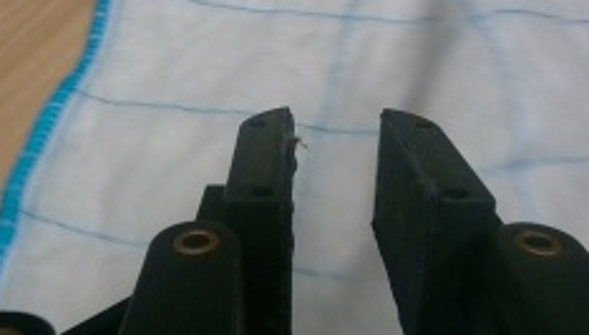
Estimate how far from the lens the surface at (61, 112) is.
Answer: ~7.5 inches
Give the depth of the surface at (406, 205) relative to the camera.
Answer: ~3.4 inches
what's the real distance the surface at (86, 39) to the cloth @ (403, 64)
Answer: ~4.7 inches
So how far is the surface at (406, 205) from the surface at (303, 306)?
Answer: ~3.0 inches
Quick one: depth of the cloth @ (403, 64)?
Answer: ~7.3 inches
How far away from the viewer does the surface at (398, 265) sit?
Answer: ~3.5 inches
